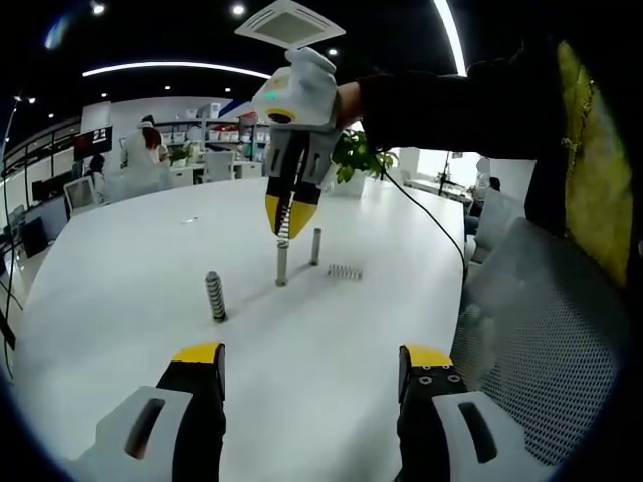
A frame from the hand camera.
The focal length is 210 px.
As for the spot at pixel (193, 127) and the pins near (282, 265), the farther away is the spot at pixel (193, 127).
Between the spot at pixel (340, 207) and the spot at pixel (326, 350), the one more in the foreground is the spot at pixel (326, 350).
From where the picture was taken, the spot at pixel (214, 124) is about 4010 mm away.
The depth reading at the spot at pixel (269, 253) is 358 mm.
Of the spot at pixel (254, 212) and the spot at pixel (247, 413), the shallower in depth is the spot at pixel (247, 413).
